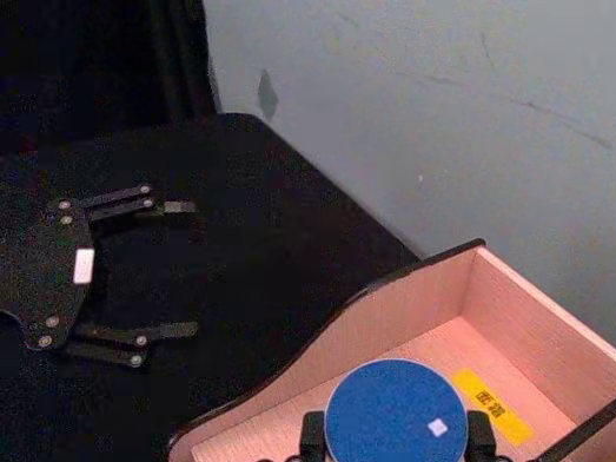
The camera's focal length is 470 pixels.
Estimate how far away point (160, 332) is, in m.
0.234
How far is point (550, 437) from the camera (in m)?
0.233
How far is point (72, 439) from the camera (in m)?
0.311
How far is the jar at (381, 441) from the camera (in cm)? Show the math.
Real size ≈ 4.5 cm
Opposite edges: (328, 445), (467, 436)
Apparent size = sqrt((467 - 328)^2 + (445 - 436)^2) = 139 px
Distance = focal length * real size / apparent size = 470 * 4.5 / 139 = 15.2 cm
